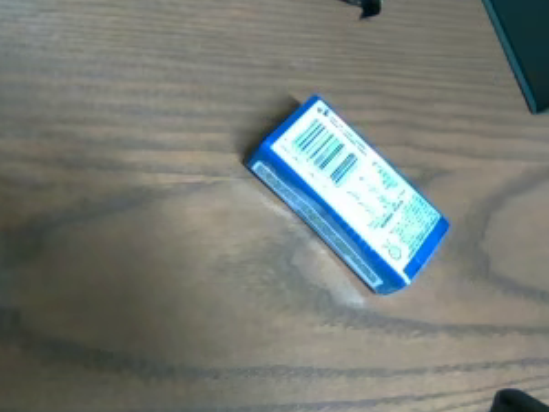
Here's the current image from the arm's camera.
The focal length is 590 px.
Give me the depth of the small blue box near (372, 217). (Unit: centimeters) Roughly 22 cm.
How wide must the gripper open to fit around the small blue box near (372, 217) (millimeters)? Roughly 40 mm.
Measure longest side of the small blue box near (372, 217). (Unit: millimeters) Roughly 75 mm.
